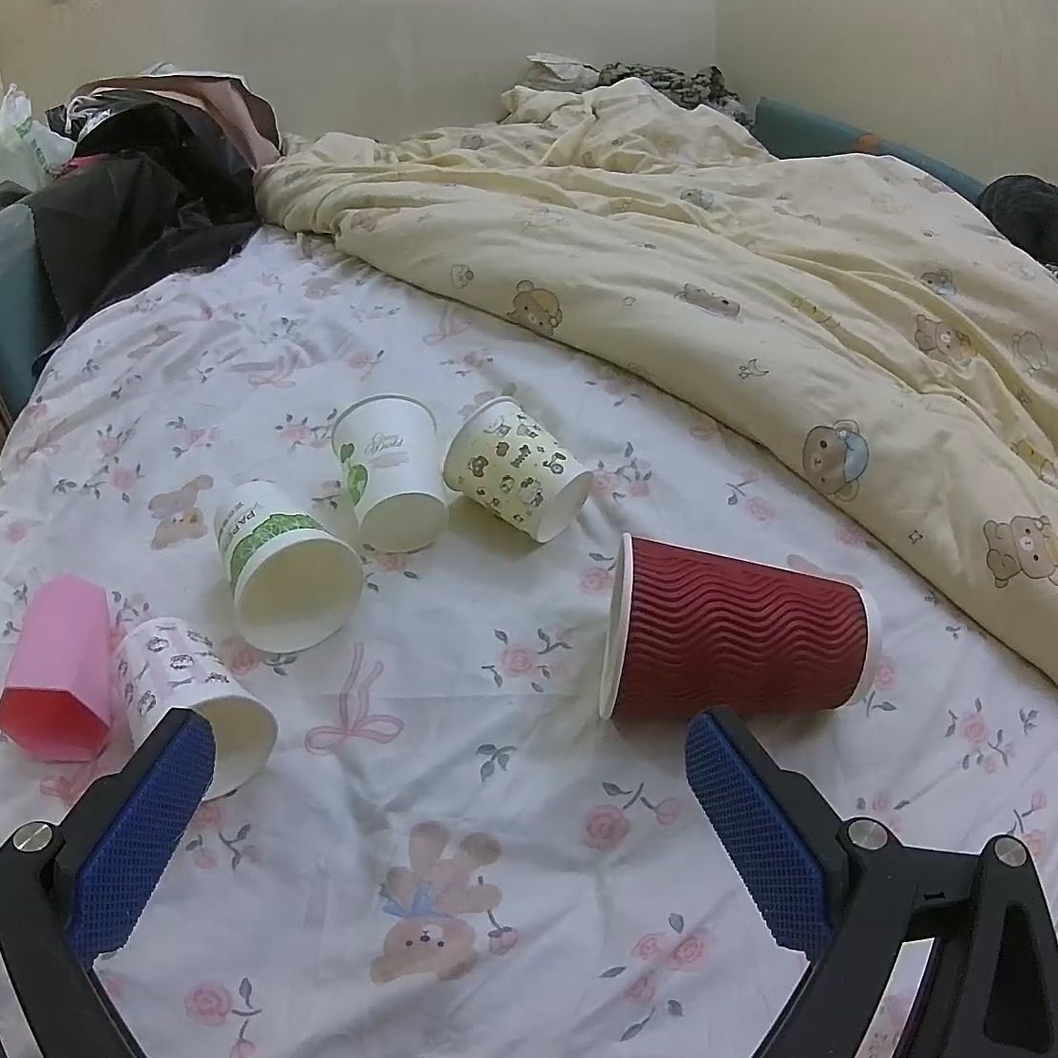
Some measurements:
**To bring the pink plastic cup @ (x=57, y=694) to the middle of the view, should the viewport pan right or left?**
left

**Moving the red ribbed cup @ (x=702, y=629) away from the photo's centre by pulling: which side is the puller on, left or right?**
right

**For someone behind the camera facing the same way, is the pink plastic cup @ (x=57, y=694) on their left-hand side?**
yes

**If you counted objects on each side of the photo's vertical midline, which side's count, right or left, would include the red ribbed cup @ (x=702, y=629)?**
right

